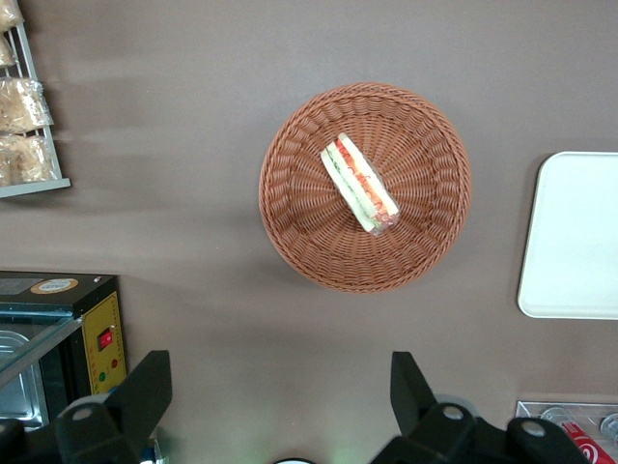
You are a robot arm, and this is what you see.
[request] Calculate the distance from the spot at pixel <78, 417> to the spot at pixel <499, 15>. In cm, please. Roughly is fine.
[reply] approx. 63 cm
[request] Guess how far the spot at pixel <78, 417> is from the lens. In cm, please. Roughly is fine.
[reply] approx. 10 cm
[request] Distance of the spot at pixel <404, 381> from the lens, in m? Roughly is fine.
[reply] approx. 0.12 m
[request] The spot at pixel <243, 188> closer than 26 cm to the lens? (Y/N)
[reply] N
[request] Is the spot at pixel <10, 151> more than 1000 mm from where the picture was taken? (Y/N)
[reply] N
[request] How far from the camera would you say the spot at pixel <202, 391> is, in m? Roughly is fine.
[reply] approx. 0.68 m
